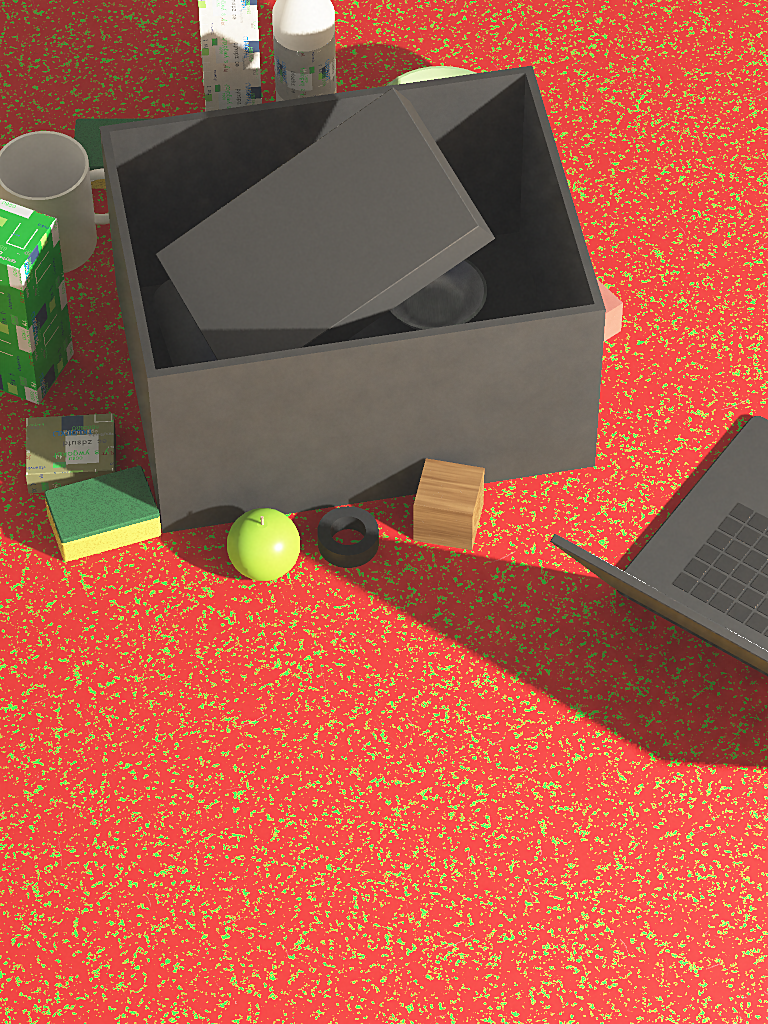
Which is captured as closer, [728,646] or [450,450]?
[728,646]

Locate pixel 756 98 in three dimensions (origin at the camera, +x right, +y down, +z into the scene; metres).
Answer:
(0.372, -0.412, 3.396)

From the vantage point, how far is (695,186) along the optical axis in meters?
3.325

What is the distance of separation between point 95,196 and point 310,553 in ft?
1.592

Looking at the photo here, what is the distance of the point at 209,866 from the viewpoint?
286.1 centimetres

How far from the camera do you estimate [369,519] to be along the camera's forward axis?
3.057 m

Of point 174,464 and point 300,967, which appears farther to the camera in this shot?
point 174,464

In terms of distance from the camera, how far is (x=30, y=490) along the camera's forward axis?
3.097m

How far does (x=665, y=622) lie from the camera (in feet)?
9.874

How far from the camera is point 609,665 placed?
9.783 ft

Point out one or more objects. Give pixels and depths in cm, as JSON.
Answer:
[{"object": "sponge", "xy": [102, 513], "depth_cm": 304.4}]

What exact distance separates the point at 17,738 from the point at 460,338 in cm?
51.5

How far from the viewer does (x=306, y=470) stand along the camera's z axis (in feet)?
9.973

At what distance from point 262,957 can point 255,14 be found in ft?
2.903

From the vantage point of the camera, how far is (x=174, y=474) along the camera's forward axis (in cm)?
300.9

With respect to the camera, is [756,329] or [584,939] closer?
[584,939]

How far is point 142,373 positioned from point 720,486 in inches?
21.11

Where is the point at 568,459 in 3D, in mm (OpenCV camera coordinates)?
(168, -48, 3100)
